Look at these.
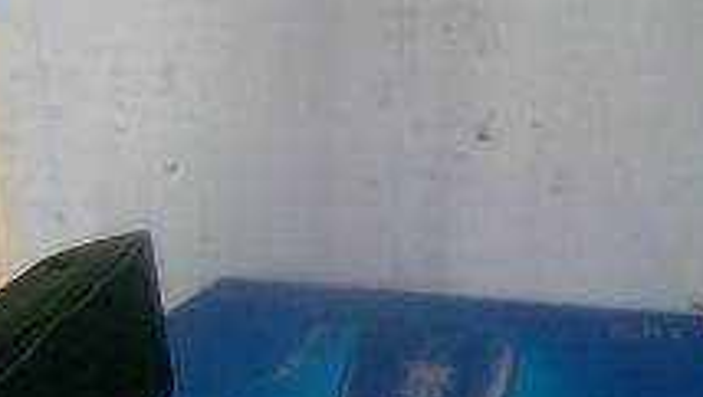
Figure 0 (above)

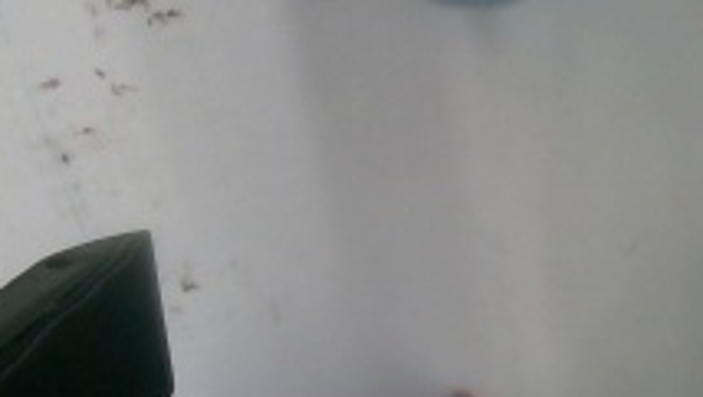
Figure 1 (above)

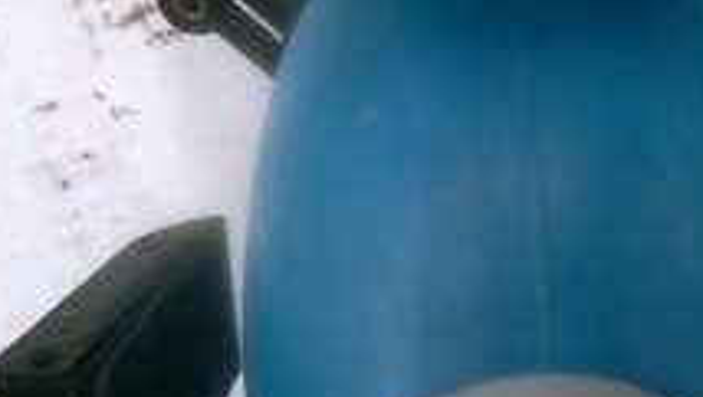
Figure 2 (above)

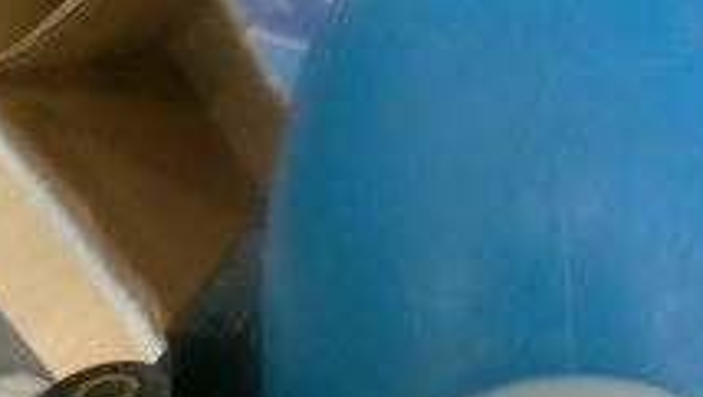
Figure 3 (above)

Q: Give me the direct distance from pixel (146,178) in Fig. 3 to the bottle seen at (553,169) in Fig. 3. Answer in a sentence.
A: I'd say 11.5 inches.
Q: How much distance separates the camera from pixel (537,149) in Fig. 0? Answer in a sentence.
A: It's about 12.9 inches away.
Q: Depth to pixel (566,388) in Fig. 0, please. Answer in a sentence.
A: I'd estimate 9.7 inches.
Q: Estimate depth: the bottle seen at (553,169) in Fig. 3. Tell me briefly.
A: Maybe 2.5 inches.
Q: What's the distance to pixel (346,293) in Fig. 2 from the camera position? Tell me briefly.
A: Maybe 3.1 inches.
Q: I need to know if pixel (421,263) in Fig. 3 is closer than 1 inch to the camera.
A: no
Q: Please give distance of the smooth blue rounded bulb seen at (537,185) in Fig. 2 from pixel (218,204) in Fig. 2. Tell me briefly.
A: Just about 9.7 inches.
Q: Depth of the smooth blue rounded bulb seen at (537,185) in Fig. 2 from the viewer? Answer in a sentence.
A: It's roughly 2.4 inches from the lens.
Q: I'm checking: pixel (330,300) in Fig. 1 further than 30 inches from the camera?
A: no
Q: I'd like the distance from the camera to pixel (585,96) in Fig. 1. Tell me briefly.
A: Depth: 11.1 inches.
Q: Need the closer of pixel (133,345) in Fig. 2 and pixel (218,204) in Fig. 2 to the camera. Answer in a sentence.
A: Pixel (133,345) in Fig. 2 is in front.
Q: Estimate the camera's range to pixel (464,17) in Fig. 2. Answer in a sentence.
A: The depth is 2.6 inches.
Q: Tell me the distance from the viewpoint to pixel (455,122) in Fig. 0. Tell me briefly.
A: Close to 13.1 inches.
